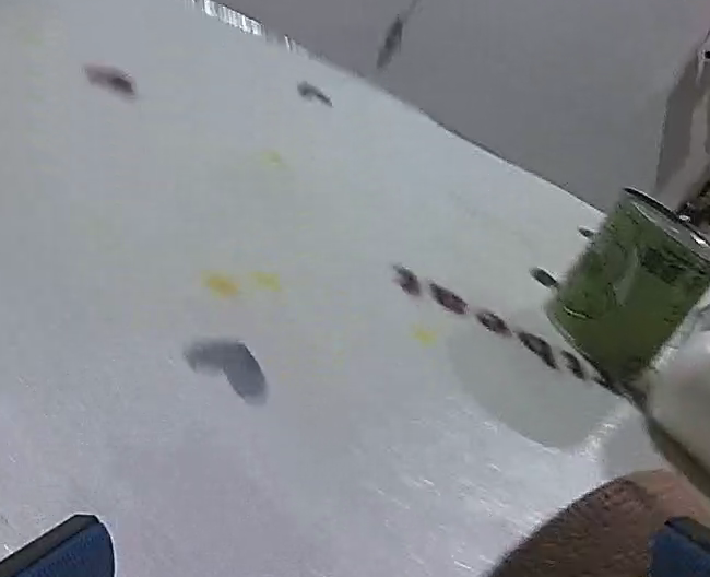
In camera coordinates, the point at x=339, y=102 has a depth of 61 centimeters.
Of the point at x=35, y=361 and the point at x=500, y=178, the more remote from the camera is the point at x=500, y=178.
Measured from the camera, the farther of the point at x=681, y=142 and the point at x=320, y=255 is the point at x=681, y=142.
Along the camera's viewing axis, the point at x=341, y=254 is 38 centimeters out.
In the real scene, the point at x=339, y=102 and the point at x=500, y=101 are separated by 74 centimeters, point to point.
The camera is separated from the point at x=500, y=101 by 129 centimeters.
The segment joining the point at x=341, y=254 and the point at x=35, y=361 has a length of 19 centimeters.
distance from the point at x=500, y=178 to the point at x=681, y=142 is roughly 80 centimeters
